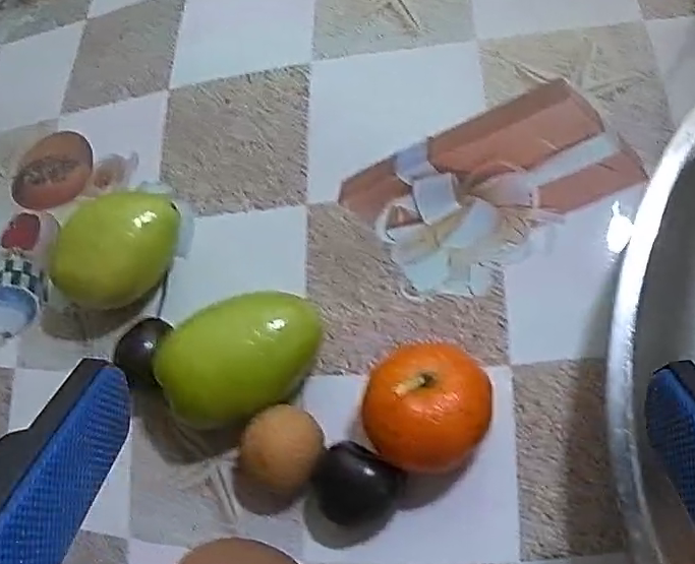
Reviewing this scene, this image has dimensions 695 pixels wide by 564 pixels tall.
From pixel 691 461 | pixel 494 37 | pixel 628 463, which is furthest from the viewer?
pixel 494 37

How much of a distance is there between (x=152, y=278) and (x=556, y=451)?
0.484ft

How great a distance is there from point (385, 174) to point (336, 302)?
4.8 centimetres

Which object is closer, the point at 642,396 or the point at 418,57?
the point at 642,396

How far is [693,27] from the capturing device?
19.8 centimetres

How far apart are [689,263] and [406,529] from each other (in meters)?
0.117

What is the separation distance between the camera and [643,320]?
0.499 ft

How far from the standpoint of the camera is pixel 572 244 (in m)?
0.192

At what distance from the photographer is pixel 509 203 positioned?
0.661ft

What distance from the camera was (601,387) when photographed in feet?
0.580

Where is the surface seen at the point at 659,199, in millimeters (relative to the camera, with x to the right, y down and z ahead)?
(86, -21, 156)

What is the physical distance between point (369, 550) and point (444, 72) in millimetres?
170

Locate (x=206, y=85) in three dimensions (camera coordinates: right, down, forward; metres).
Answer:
(-0.061, -0.082, 0.252)

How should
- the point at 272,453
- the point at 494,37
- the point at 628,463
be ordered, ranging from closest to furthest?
the point at 628,463 < the point at 272,453 < the point at 494,37

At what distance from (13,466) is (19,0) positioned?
352 millimetres

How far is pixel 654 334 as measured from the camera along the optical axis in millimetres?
156

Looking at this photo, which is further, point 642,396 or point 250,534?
point 250,534

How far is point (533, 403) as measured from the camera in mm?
182

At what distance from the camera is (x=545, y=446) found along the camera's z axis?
0.177 meters

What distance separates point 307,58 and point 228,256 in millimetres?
87

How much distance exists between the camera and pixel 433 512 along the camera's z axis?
0.181 meters

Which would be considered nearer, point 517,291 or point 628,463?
point 628,463

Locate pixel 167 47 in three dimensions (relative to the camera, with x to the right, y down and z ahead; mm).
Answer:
(-85, -106, 266)
